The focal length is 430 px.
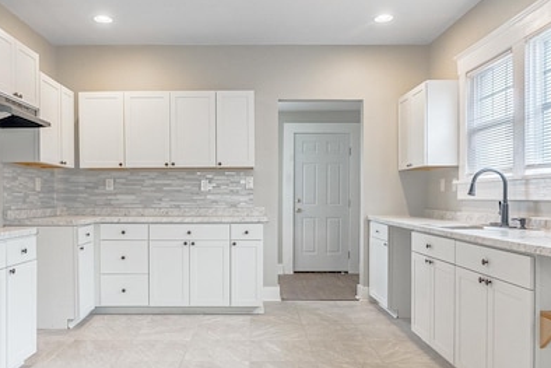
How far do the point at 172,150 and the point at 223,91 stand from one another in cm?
77

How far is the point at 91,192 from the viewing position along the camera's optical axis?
445cm

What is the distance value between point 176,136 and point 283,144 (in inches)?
97.7

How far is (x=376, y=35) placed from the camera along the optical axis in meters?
4.35

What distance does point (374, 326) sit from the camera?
3.64 metres

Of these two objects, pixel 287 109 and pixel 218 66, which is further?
pixel 287 109

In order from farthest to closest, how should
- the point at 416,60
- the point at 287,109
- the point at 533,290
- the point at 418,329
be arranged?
1. the point at 287,109
2. the point at 416,60
3. the point at 418,329
4. the point at 533,290

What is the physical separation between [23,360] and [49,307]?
0.89 meters

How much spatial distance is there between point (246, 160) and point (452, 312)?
7.73 ft

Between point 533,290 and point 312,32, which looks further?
point 312,32

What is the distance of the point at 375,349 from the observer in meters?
3.09

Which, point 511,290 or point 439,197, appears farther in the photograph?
point 439,197

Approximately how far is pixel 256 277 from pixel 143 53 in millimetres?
2577

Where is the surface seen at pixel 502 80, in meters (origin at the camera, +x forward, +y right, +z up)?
(3.31, 1.67, 0.76)

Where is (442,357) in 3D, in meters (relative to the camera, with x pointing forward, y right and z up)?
(2.88, 1.10, -1.15)

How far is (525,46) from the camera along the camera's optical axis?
9.82 feet

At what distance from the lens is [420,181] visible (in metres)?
4.62

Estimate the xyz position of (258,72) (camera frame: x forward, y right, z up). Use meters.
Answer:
(4.56, -0.19, 1.16)

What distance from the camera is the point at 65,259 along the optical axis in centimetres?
342

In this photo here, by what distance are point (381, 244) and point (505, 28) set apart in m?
2.00

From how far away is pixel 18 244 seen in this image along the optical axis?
2.55m

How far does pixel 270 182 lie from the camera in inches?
178

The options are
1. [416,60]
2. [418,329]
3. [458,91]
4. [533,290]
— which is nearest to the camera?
[533,290]
